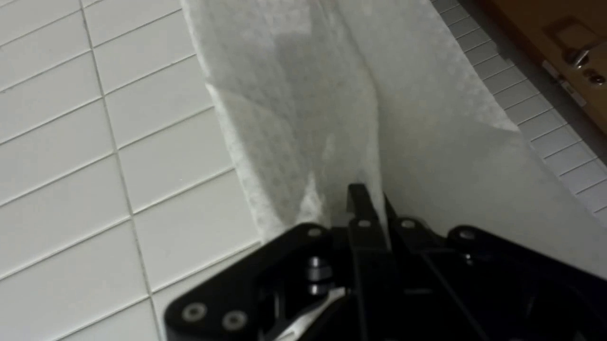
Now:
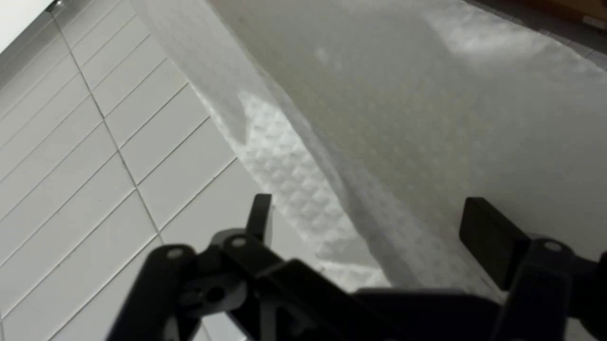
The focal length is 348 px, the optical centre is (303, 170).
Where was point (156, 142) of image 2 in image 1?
[124, 14]
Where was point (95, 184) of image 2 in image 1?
[47, 34]
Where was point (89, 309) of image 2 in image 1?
[11, 148]
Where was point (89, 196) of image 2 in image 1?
[38, 44]
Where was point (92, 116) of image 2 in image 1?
out of view
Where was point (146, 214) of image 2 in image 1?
[95, 78]
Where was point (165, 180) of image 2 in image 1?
[123, 52]
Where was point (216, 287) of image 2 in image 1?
on the gripper
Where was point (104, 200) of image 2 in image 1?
[53, 52]
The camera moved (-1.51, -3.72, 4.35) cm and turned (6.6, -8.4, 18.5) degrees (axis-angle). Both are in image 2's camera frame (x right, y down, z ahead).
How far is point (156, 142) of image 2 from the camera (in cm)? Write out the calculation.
Match in image 1: (124, 14)
Lens distortion: small
With the camera's turn undone = (124, 14) rotated by (-6.6, 8.4, -18.5) degrees = (159, 118)
Parallax in y = 118 − 142 = -24 px
Pixels from centre = 118 − 170 = -52 px
Depth = (focal length × move down − pixels from centre × move ahead) ÷ parallax = (348 × (-3.72) − (-52) × 4.35) ÷ (-24) = (-1294.56 − (-226.2)) ÷ (-24) = -1068.36 ÷ (-24) = 44.5 cm
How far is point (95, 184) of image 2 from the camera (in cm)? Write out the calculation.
Match in image 1: (47, 34)
Lens distortion: small
With the camera's turn undone = (47, 34) rotated by (-6.6, 8.4, -18.5) degrees = (103, 157)
Parallax in y = 157 − 184 = -27 px
Pixels from centre = 157 − 170 = -13 px
Depth = (focal length × move down − pixels from centre × move ahead) ÷ parallax = (348 × (-3.72) − (-13) × 4.35) ÷ (-27) = (-1294.56 − (-56.55)) ÷ (-27) = -1238.01 ÷ (-27) = 45.9 cm
